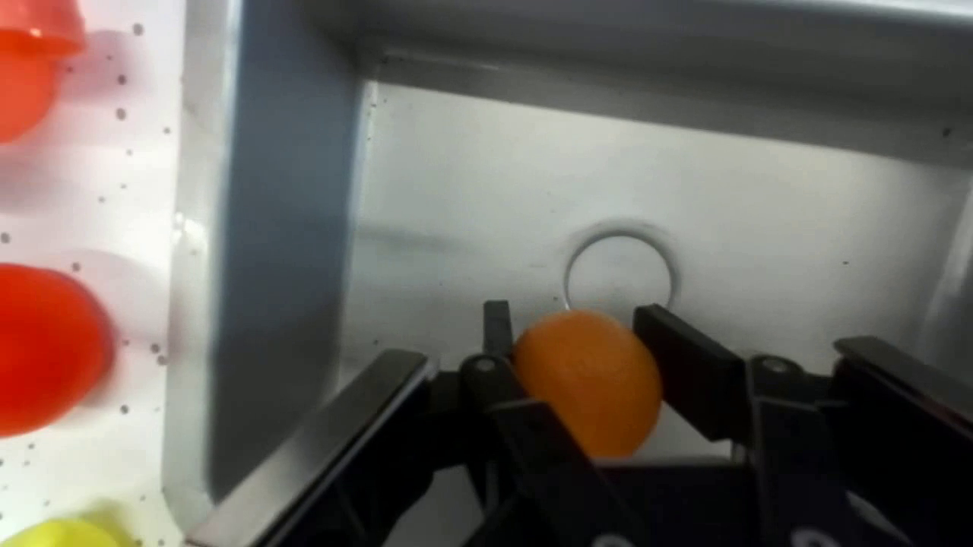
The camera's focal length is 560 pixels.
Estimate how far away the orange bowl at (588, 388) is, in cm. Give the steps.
Physical size: about 3.8 cm
Edge pixels: (540, 320), (649, 434)
Size in pixels = sqrt((649 - 540)^2 + (434 - 320)^2) = 158 px
Distance = focal length * physical size / size in pixels = 560 * 3.8 / 158 = 13.5 cm
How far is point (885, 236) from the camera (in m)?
0.18
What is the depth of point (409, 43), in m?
0.20
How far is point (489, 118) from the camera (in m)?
0.20
